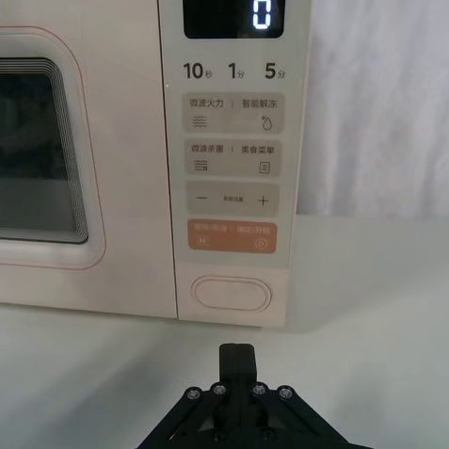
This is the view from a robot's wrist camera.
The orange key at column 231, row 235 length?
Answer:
59 millimetres
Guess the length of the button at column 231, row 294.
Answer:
56 millimetres
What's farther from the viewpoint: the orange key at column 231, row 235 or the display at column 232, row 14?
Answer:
the orange key
